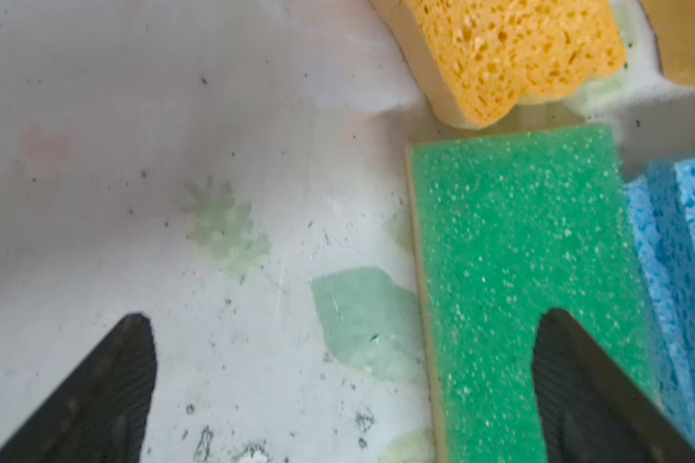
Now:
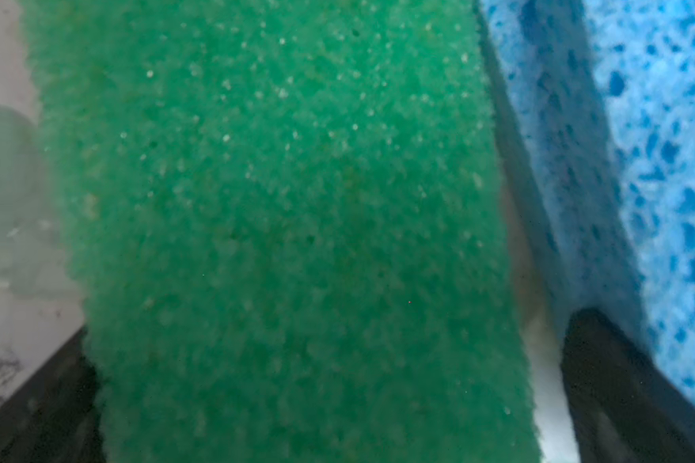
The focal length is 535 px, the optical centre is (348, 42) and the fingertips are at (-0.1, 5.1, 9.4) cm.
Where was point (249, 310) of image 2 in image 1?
[522, 401]
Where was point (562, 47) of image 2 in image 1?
[681, 271]
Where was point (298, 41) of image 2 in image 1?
[550, 259]
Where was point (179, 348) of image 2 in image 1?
[489, 420]
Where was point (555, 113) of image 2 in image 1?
[675, 304]
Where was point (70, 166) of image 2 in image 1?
[443, 315]
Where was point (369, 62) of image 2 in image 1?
[583, 273]
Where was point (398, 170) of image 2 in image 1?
[597, 330]
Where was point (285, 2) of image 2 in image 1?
[544, 240]
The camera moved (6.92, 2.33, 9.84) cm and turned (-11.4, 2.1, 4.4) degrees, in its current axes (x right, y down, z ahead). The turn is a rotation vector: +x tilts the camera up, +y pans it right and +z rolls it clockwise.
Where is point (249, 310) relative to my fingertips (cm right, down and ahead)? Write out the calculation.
Same point in image 1: (522, 401)
Lens distortion: small
Without the rotation = (522, 401) rotated by (11.4, -2.1, -4.4) degrees = (505, 249)
Parallax in x = 505 − 249 = 256 px
Pixels from centre = 505 − 348 = 157 px
Depth = (focal length × move right − pixels from centre × move ahead) / parallax = (535 × 6.92 − 157 × 9.84) / 256 = (3702.2 − 1544.88) / 256 = 2157.32 / 256 = 8.4 cm
Right of the camera ≈ -1.6 cm
Down from the camera ≈ 4.0 cm
Offset = (right, down, depth) − fingertips = (-1.6, 4.0, 8.4) − (-0.1, 5.1, 9.4) = (-1.5, -1.1, -1.0) cm
Between the fingers? maybe
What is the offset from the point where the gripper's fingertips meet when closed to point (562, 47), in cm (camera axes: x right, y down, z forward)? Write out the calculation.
Same point in image 1: (681, 271)
Lens distortion: small
Without the rotation = (681, 271) rotated by (11.4, -2.1, -4.4) degrees = (648, 127)
Parallax in x = 648 − 562 = 86 px
Pixels from centre = 648 − 348 = 300 px
Depth = (focal length × move right − pixels from centre × move ahead) / parallax = (535 × 6.92 − 300 × 9.84) / 86 = (3702.2 − 2952) / 86 = 750.2 / 86 = 8.7 cm
Right of the camera = (x − centre x) × depth / focal length = (562 − 348) × 8.7 / 535 = 3.5 cm
Down from the camera = (y − centre y) × depth / focal length = (47 − 42) × 8.7 / 535 = 0.1 cm
Offset = (right, down, depth) − fingertips = (3.5, 0.1, 8.7) − (-0.1, 5.1, 9.4) = (3.6, -5.0, -0.7) cm
Between the fingers? no
